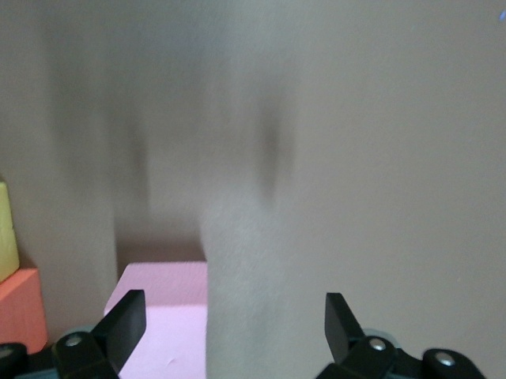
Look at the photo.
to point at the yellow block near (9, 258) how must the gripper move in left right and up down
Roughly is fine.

left 16 centimeters and up 1 centimeter

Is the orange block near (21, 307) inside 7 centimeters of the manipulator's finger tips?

no

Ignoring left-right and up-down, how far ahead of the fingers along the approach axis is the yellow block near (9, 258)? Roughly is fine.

about 4 centimeters

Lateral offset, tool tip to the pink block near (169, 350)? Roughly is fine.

left 4 centimeters

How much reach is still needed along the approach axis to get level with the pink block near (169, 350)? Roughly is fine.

about 1 centimeter

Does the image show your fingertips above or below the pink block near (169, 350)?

above

